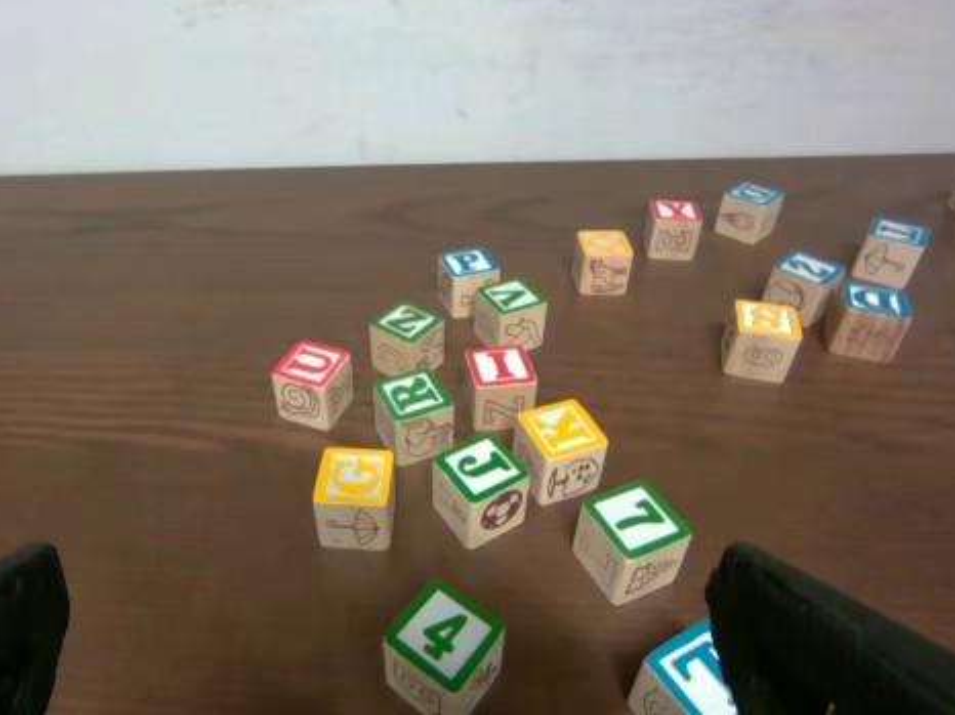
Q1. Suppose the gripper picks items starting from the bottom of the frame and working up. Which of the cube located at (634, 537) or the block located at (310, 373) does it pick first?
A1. The cube

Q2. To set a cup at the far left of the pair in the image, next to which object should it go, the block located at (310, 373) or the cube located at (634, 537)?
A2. The block

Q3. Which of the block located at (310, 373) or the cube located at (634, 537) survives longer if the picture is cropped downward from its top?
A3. The cube

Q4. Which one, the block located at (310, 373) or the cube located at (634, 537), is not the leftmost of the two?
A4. The cube

